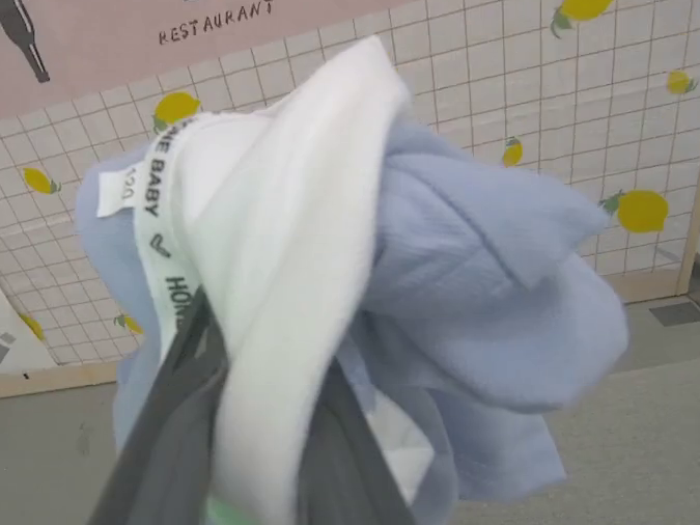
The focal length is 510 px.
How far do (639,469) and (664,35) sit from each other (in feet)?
2.099

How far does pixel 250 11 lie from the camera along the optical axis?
68.6 centimetres

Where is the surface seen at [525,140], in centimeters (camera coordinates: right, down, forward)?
(26.1, -18.9, 85.3)

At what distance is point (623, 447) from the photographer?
0.424m

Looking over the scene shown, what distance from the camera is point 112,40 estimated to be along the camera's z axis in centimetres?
67.3

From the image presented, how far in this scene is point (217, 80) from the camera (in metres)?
0.729

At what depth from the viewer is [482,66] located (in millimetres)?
779

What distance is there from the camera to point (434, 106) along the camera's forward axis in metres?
0.802

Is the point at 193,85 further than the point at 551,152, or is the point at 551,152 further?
the point at 551,152

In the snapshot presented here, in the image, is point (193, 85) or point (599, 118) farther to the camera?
point (599, 118)

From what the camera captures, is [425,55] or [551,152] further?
[551,152]

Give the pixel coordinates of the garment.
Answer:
(481, 297)

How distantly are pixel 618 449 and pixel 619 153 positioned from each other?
596 millimetres

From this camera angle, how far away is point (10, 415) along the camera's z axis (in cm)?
101.9

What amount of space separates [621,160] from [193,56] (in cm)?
68.0

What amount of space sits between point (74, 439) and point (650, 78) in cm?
117.5

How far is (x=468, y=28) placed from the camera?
2.448ft

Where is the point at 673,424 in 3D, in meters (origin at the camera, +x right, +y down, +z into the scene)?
(0.238, 0.122, 0.436)
